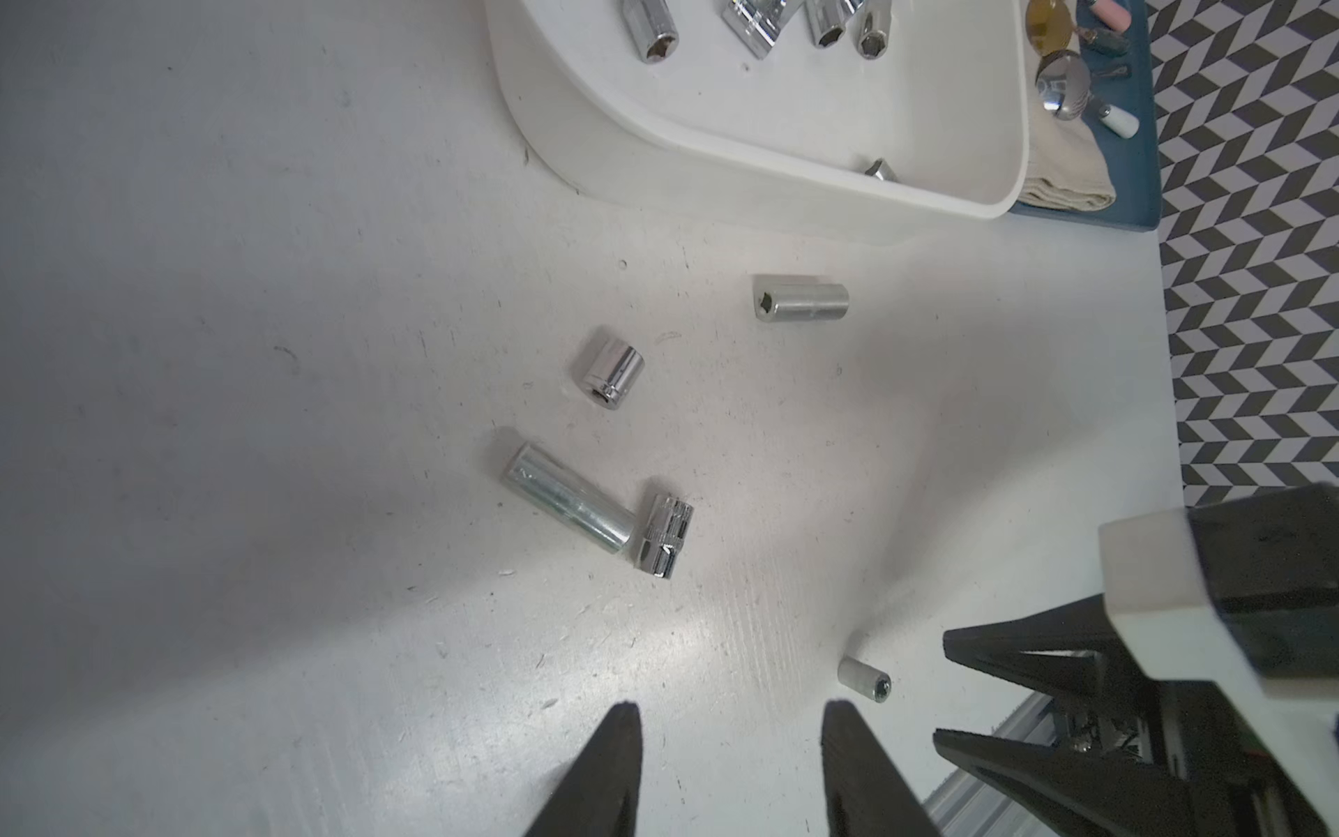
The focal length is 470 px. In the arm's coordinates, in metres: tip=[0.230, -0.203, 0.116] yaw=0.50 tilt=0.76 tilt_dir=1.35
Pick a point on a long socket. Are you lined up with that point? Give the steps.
Long socket: at (537, 475)
Where the gripper would land if it went straight down: (562, 599)
Offset right in the image ≈ -0.014 m
Offset up in the image ≈ 0.044 m
Image right, in the arm's axes = (cos(yaw), sin(yaw)) = (cos(0.50), sin(0.50)) = (0.878, 0.479)
Image up, in the arm's axes = (-sin(yaw), cos(yaw)) = (-0.479, 0.878)
Move = offset right · image right + offset up · image up = -0.014 · (0.878, 0.479) + 0.044 · (-0.479, 0.878) = (-0.033, 0.032) m
Goal = tip + move = (0.230, -0.203) + (-0.033, 0.032) = (0.197, -0.171) m
Length of the move = √((-0.033)² + 0.032²) = 0.046 m
Lined up (within 0.02 m)? 0.046 ≥ 0.02, so no
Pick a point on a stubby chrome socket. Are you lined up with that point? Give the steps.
Stubby chrome socket: at (671, 513)
Where the gripper would land if it went straight down: (562, 599)
Offset right in the image ≈ 0.040 m
Offset up in the image ≈ 0.030 m
Image right, in the arm's axes = (cos(yaw), sin(yaw)) = (cos(0.50), sin(0.50)) = (0.878, 0.479)
Image up, in the arm's axes = (-sin(yaw), cos(yaw)) = (-0.479, 0.878)
Move = offset right · image right + offset up · image up = 0.040 · (0.878, 0.479) + 0.030 · (-0.479, 0.878) = (0.021, 0.045) m
Goal = tip + move = (0.230, -0.203) + (0.021, 0.045) = (0.251, -0.158) m
Length of the move = √(0.021² + 0.045²) = 0.050 m
Lined up (within 0.02 m)? 0.050 ≥ 0.02, so no
